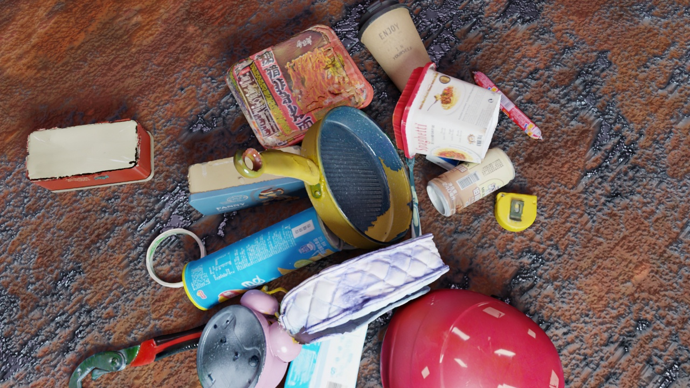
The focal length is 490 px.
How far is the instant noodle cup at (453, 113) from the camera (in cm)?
69.4
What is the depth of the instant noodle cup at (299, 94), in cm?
76.1
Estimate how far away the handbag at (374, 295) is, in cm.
59.8
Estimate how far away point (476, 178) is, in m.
0.689
